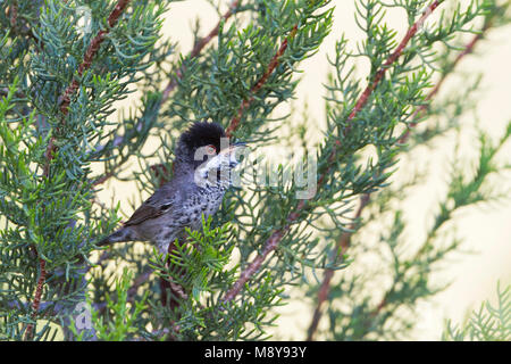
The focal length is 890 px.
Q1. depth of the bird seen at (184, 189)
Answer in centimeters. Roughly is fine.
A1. That's 53 cm.

